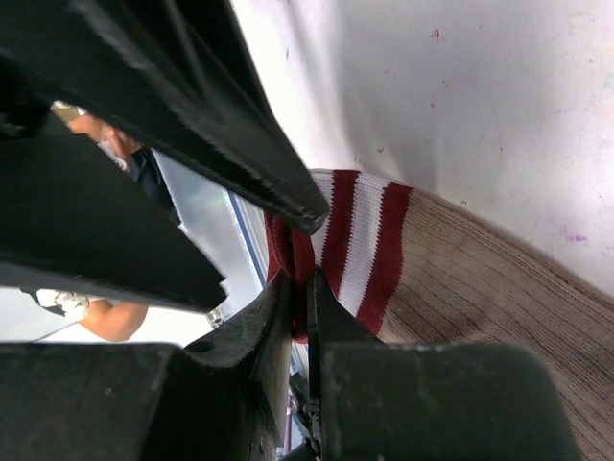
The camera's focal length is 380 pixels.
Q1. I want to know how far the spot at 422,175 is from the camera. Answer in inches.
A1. approx. 4.6 in

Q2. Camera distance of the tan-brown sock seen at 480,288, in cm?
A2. approx. 10.8 cm

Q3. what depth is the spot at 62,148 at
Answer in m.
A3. approx. 0.103 m

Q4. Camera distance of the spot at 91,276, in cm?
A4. approx. 8.6 cm

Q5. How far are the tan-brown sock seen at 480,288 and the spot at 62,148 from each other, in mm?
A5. approx. 124 mm

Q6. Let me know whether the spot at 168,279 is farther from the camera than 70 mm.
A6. yes

